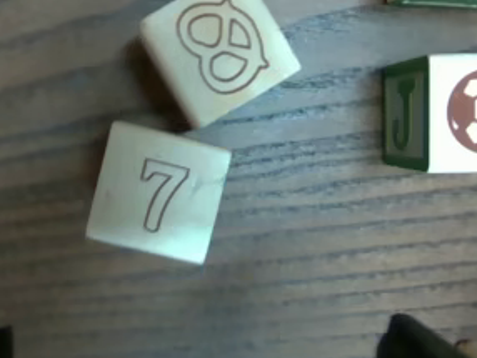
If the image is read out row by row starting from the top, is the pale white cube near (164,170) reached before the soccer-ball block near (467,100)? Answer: no
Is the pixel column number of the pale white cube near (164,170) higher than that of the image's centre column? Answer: no
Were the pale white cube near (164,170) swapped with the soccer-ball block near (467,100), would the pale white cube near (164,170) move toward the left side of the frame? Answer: no
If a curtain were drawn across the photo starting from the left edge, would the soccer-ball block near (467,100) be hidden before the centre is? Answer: no
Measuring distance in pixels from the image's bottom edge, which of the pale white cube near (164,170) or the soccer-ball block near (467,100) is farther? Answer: the soccer-ball block
